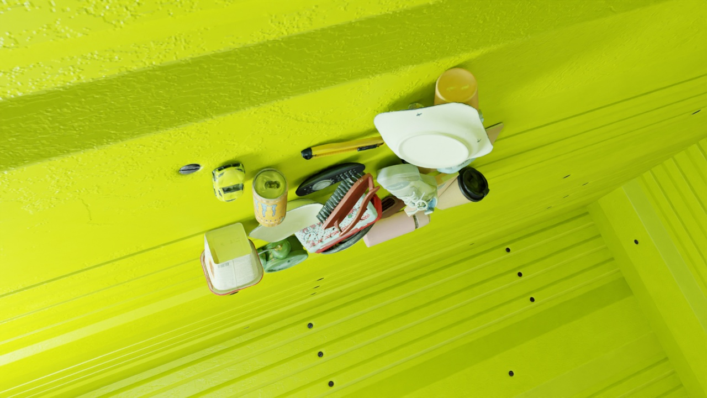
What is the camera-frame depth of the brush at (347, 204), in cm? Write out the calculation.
Opposite edges: (371, 174), (323, 229)
Actual span across the line of sight ≈ 14.2 cm
Apparent span = sqrt((371 - 323)^2 + (229 - 174)^2) = 73 px
Focal length ≈ 510 px
Distance from the camera = focal length * actual span / apparent span = 510 * 14.2 / 73 = 99.2 cm
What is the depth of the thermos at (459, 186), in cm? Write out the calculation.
Opposite edges: (438, 196), (488, 184)
Actual span across the line of sight ≈ 13.3 cm
Apparent span = sqrt((488 - 438)^2 + (196 - 184)^2) = 51 px
Distance from the camera = focal length * actual span / apparent span = 510 * 13.3 / 51 = 133.0 cm
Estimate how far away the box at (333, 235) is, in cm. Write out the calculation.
Opposite edges: (304, 247), (379, 205)
Actual span across the line of sight ≈ 19.7 cm
Apparent span = sqrt((379 - 304)^2 + (247 - 205)^2) = 86 px
Distance from the camera = focal length * actual span / apparent span = 510 * 19.7 / 86 = 116.8 cm
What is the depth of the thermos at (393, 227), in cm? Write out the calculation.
Opposite edges: (363, 240), (429, 215)
Actual span across the line of sight ≈ 20.2 cm
Apparent span = sqrt((429 - 363)^2 + (240 - 215)^2) = 71 px
Distance from the camera = focal length * actual span / apparent span = 510 * 20.2 / 71 = 145.1 cm
